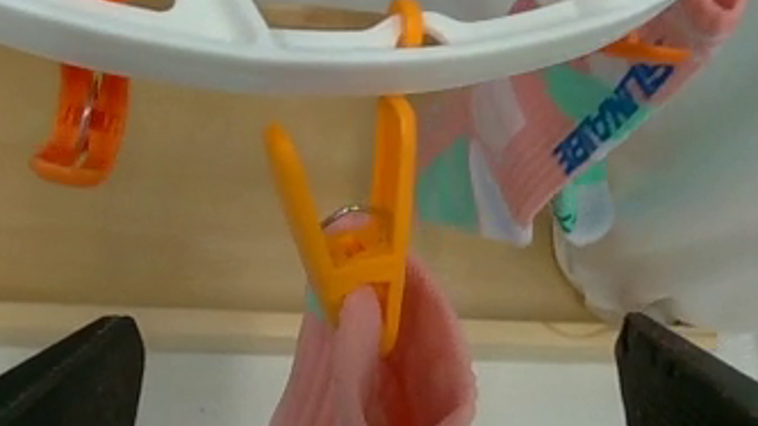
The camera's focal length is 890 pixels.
**Measure the gap from the fingertips to the orange clip located at 360,233. Reply in plain English.**
The gap between the jaw tips and the orange clip located at 360,233 is about 2.4 cm.

